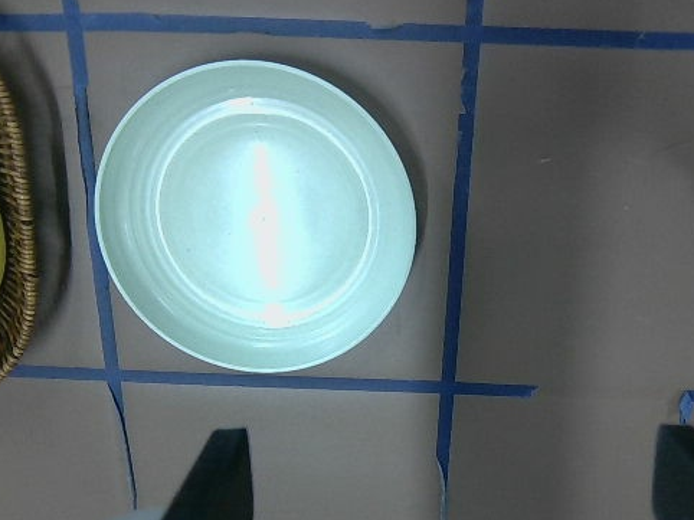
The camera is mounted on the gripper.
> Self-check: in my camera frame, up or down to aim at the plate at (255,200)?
Up
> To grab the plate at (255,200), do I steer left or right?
Left
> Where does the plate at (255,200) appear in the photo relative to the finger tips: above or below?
Above
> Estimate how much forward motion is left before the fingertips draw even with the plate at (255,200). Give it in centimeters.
About 27.9 centimeters
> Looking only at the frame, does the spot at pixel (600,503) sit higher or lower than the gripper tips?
Lower
